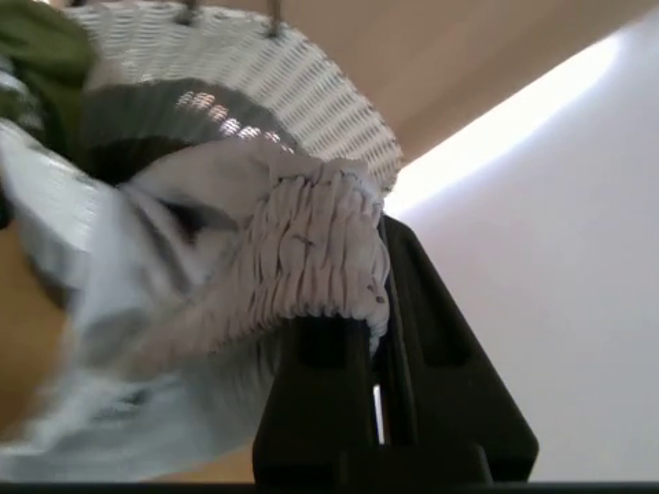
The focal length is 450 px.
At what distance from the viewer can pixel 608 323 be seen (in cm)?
66.2

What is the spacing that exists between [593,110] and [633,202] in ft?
0.714

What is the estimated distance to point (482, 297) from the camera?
85.2 centimetres

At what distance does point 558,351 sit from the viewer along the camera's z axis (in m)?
0.703

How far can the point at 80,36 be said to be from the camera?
372 millimetres

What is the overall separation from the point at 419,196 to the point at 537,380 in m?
0.538

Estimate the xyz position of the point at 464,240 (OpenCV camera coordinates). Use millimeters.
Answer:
(289, -13, 941)

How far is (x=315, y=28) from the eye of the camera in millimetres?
874

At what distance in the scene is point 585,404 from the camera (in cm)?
64.7

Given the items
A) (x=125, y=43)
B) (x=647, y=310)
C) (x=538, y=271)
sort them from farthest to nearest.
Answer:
(x=538, y=271) > (x=647, y=310) > (x=125, y=43)

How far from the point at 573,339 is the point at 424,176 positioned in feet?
1.827

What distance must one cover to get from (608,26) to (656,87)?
0.149 m

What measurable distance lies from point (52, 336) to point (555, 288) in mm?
829

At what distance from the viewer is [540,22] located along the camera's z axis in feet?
2.670

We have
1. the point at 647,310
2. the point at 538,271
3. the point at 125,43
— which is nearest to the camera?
the point at 125,43

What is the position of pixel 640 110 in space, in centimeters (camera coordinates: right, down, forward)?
(53.3, -23.4, 74.7)

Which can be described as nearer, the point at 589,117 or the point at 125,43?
the point at 125,43

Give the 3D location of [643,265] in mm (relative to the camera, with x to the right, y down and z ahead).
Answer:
(472, 28, 655)

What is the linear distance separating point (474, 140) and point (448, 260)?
30.0 cm

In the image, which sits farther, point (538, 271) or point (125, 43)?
point (538, 271)

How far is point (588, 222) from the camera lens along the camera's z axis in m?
0.744

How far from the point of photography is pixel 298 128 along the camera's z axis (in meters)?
0.755

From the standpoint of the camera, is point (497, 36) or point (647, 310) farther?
point (497, 36)
